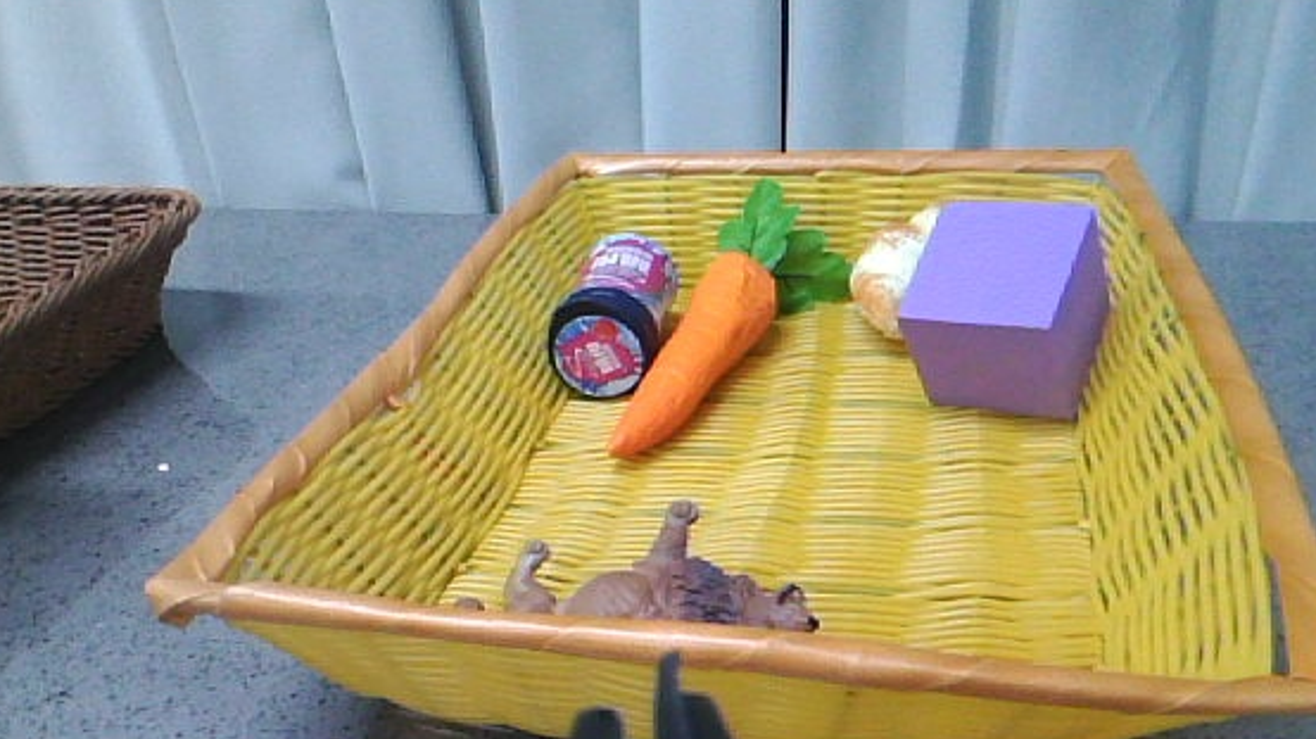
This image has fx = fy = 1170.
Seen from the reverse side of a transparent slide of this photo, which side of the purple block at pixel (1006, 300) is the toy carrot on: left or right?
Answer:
Right
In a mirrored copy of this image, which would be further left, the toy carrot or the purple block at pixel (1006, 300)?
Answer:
The purple block
